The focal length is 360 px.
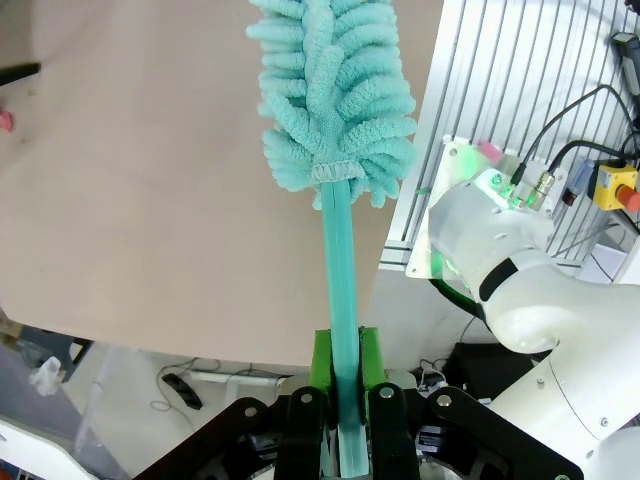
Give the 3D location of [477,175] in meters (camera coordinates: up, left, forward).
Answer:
(0.104, -0.225, 0.493)

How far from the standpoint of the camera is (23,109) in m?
0.28

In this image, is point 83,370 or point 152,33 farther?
point 83,370

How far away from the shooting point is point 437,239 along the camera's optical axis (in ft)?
1.76

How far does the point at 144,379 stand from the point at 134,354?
0.24 m

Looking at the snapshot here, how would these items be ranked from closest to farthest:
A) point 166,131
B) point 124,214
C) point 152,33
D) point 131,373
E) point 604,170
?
point 152,33 < point 166,131 < point 124,214 < point 604,170 < point 131,373

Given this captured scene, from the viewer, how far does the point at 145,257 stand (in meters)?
0.40

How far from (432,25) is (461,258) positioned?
0.976 ft

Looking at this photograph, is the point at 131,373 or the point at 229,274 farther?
the point at 131,373

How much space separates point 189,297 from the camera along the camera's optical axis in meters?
0.43

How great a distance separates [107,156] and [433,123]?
409 mm

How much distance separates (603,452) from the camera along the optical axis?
216mm

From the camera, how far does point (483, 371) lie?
66.29 inches

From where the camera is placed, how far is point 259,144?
0.33m

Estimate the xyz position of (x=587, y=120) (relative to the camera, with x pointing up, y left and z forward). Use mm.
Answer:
(205, -429, 455)

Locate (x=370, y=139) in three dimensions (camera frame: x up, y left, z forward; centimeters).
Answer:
(3.3, -1.5, 10.9)

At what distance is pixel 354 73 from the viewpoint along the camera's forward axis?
106 millimetres

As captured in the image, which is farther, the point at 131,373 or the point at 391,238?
the point at 131,373

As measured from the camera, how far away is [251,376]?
187.6 centimetres

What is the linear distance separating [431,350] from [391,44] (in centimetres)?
191.7

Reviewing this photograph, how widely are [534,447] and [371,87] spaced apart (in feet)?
0.37

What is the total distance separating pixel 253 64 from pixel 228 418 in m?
0.29

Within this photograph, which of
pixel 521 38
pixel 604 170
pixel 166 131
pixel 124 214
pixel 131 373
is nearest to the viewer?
pixel 166 131
